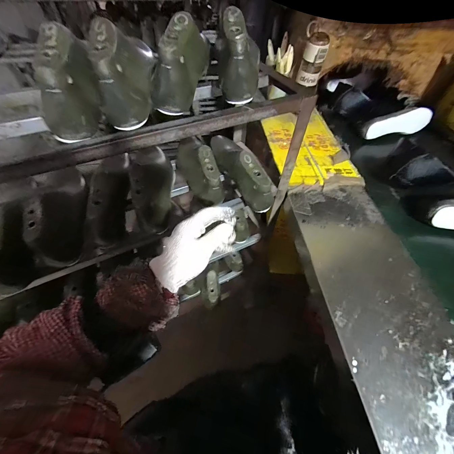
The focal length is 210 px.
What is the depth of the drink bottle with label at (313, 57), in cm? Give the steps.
Edge pixels: (317, 21), (303, 85)
Physical span ~ 20.8 cm
Span in the image = sqrt((317 - 303)**2 + (85 - 21)**2) = 66 px
Distance from the camera = focal length * physical span / span in the image = 210 * 20.8 / 66 = 66.2 cm
